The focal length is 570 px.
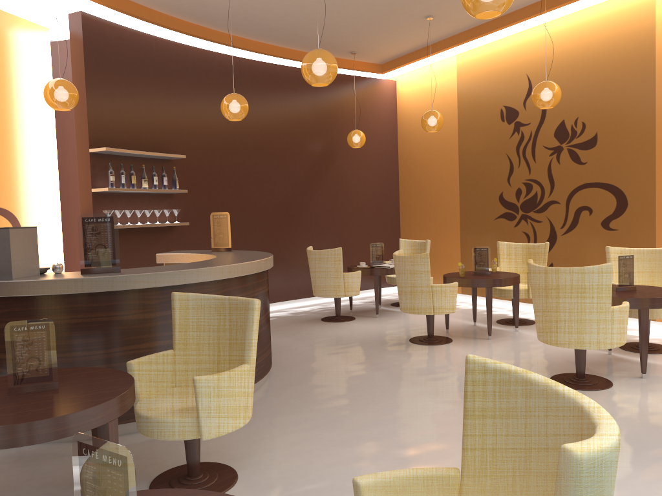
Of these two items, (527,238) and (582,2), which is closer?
(582,2)

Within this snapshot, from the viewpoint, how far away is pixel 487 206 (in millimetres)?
8600

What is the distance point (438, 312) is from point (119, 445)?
518 cm

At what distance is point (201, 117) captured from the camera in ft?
26.0

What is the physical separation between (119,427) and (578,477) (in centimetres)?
352

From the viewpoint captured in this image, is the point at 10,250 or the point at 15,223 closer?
the point at 10,250

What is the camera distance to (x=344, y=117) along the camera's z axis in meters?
9.69

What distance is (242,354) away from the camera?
10.8 ft

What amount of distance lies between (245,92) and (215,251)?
339 cm

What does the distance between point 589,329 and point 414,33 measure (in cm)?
540

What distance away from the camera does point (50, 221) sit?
687 cm

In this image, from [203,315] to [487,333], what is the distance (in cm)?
418

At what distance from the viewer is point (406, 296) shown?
6.18m

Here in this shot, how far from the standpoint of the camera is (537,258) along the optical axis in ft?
24.0

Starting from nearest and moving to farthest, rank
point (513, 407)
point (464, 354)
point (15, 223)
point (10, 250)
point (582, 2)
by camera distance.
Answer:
point (513, 407) → point (10, 250) → point (464, 354) → point (15, 223) → point (582, 2)

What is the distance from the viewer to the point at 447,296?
19.9ft

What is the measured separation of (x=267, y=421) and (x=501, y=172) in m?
5.68

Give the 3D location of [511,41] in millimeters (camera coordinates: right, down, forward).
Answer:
(2536, -2907, 8045)

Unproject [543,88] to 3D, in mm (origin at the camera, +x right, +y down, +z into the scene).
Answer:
(2213, -1667, 5975)

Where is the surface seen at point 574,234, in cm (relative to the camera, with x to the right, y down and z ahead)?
(313, -18, 738)

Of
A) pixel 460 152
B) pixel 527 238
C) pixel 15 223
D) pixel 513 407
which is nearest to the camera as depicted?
pixel 513 407

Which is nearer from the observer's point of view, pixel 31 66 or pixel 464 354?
pixel 464 354

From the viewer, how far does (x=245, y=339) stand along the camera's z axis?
305 centimetres
